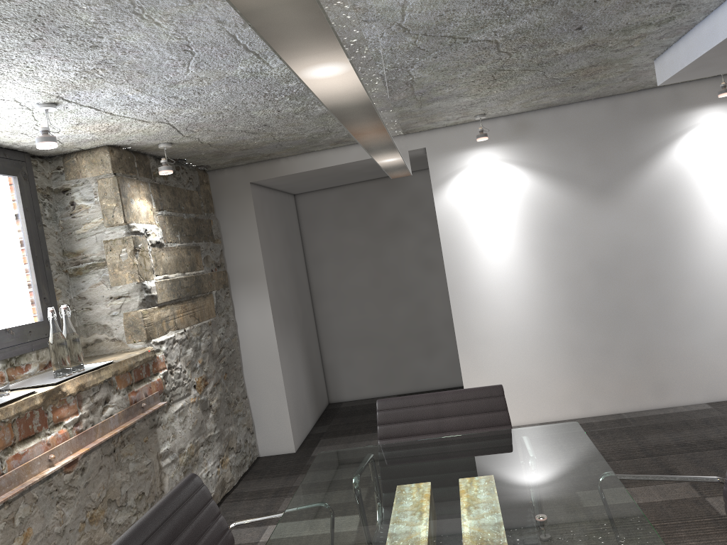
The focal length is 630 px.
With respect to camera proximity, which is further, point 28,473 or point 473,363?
point 473,363

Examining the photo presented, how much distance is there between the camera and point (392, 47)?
2420 millimetres

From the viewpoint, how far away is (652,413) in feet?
13.9

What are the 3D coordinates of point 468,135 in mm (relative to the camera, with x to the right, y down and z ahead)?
(725, -946, 4360)

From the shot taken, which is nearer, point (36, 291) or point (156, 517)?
point (156, 517)

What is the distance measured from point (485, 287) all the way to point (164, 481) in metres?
2.42

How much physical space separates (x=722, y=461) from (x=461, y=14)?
8.81 feet

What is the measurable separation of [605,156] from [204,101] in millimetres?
2778

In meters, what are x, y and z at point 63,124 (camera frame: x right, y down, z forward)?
(-1.31, -0.64, 2.74)

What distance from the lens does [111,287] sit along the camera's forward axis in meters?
3.31

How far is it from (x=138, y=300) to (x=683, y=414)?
3.46 meters

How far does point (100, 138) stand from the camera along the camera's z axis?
3.11 meters

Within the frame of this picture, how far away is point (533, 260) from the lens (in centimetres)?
435

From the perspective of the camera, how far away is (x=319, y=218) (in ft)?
19.4

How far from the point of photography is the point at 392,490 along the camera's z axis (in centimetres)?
181

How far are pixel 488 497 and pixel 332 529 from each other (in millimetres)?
412

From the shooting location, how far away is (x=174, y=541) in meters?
1.59

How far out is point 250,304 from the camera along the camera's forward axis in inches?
182

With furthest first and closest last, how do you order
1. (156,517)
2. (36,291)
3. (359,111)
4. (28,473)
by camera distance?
1. (36,291)
2. (28,473)
3. (156,517)
4. (359,111)

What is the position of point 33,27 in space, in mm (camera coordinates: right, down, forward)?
(-907, -673, 1728)

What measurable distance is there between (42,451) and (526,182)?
331 cm

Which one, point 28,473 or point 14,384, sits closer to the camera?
point 28,473

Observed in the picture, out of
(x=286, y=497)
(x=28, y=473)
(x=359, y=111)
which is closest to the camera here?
(x=359, y=111)
